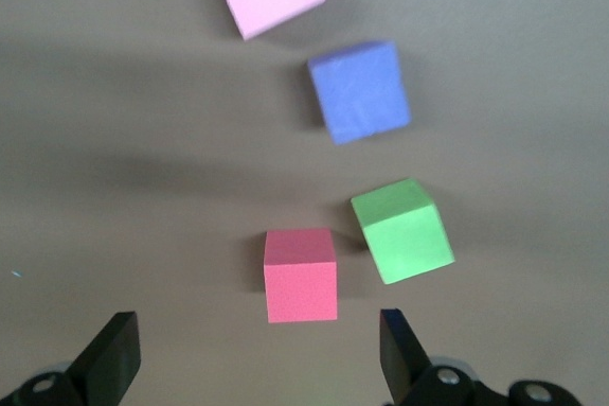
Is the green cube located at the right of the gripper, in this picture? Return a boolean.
True
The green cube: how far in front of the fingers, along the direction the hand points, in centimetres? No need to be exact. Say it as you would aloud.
Sixteen centimetres.
